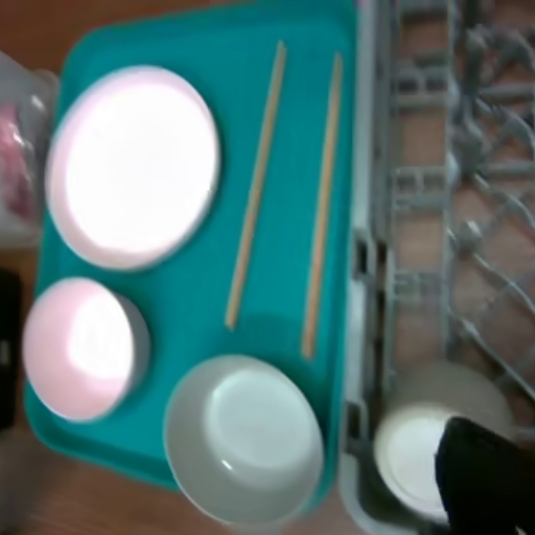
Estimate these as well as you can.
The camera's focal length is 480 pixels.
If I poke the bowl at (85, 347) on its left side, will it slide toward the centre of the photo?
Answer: yes
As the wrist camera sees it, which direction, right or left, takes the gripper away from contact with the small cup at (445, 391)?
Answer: left
